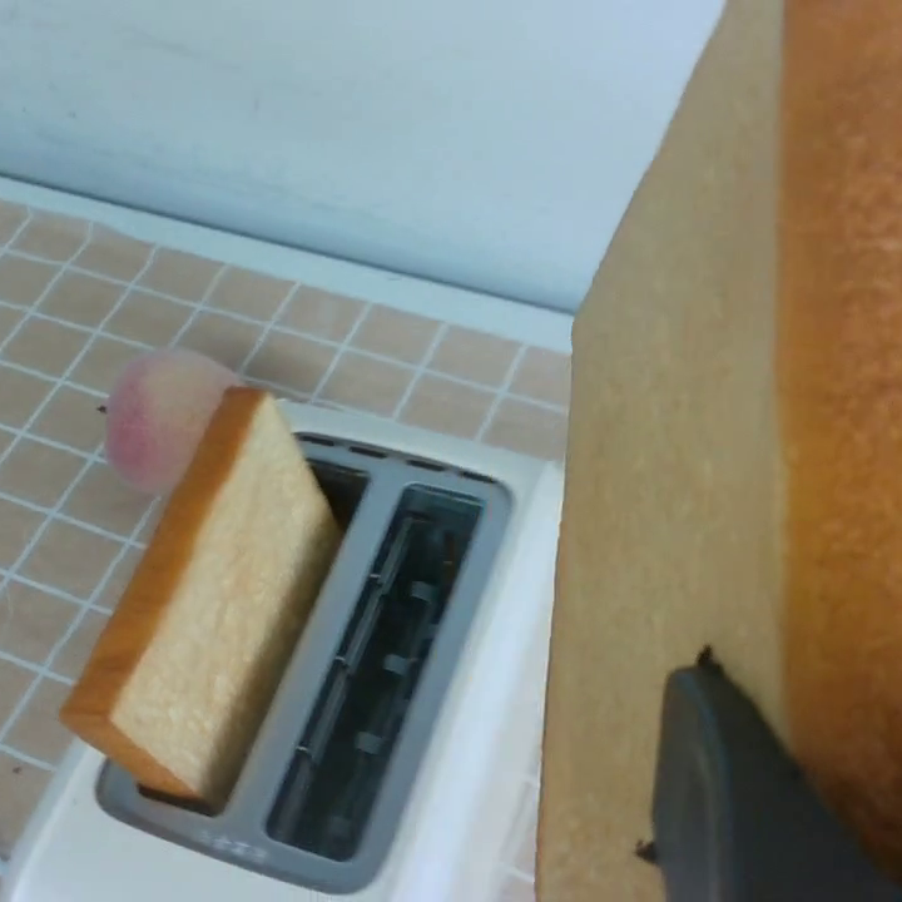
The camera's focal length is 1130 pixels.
Can you tell how far the toast slice seen at (169, 699) is from the camera, in cm? Digits only. 31.0
longest dimension the toast slice seen at (169, 699)
[cm] Digits only. 10.8
